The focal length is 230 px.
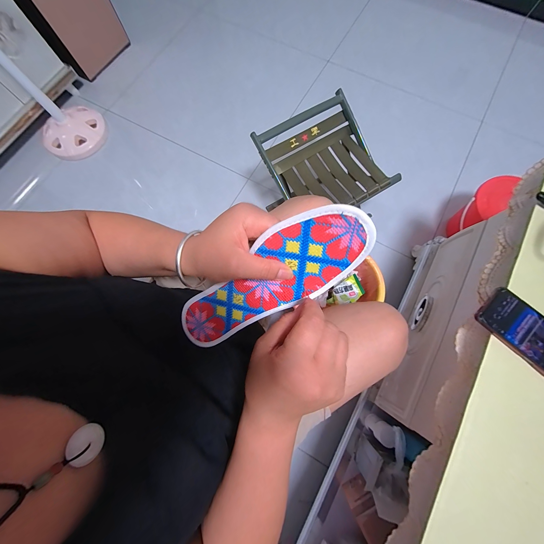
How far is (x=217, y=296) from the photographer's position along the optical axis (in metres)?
0.277

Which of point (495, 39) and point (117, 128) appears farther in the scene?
point (495, 39)

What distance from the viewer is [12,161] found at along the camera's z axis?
100.4 cm

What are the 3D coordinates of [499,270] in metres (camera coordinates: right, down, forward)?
(0.424, -0.002, 0.437)

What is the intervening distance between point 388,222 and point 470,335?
667mm

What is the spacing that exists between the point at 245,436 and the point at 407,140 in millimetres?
1382

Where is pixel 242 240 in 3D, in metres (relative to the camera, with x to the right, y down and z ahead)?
(-0.028, -0.029, 0.220)

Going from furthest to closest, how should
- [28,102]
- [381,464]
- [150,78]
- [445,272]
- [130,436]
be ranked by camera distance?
[150,78], [28,102], [445,272], [381,464], [130,436]

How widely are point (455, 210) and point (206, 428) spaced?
1.164 m

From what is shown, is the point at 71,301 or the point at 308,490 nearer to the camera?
the point at 71,301

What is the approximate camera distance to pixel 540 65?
1208 millimetres

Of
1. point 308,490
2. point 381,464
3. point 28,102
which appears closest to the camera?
point 381,464

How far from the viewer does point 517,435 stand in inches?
13.70

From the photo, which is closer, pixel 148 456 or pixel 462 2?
pixel 148 456

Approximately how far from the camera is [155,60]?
1192 millimetres

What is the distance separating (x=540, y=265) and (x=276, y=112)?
3.916ft

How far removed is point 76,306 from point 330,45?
168.3 cm

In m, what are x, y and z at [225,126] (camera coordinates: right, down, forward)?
(-0.238, -0.740, 1.189)

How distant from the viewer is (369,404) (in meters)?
0.683

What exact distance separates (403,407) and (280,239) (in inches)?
21.97

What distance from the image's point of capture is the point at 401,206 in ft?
3.347

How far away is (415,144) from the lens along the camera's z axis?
1.117 m

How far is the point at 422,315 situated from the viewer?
0.640 metres
